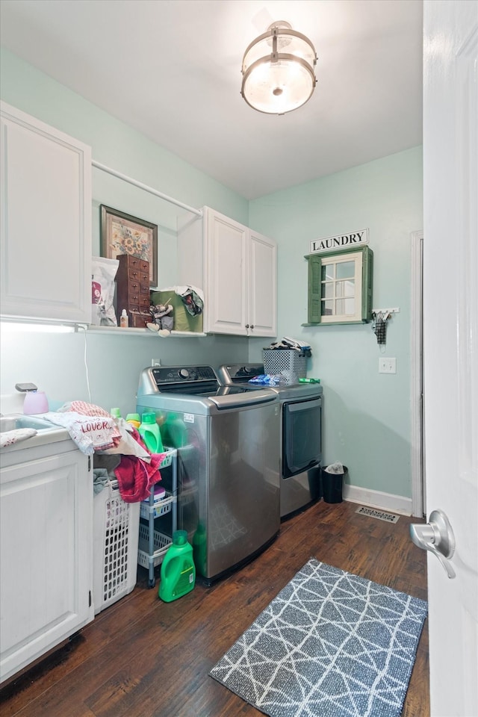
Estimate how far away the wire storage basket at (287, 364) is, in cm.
296.9
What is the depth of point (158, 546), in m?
2.024
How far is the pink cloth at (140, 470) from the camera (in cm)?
174.0
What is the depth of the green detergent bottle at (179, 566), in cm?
179.3
